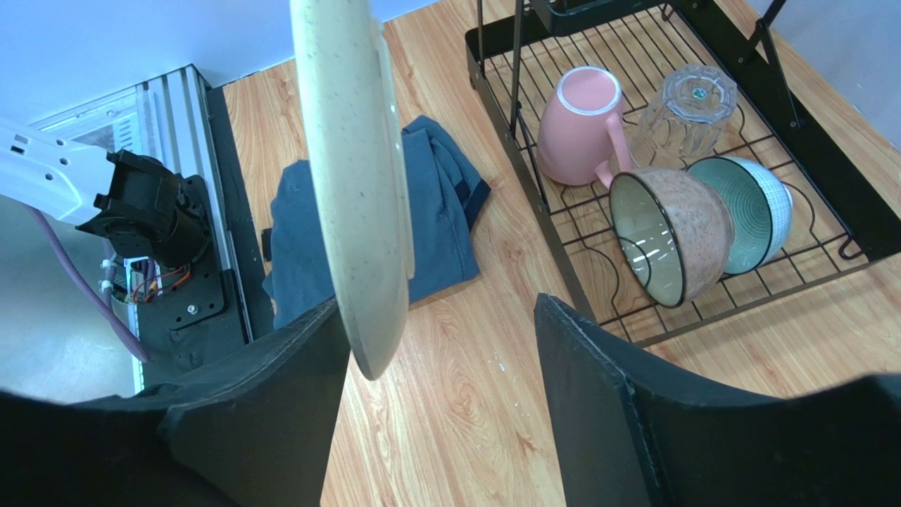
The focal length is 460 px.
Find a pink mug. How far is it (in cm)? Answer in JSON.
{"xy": [580, 131], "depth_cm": 42.3}
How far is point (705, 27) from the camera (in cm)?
54.8
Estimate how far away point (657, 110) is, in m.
0.441
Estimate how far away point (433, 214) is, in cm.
49.0
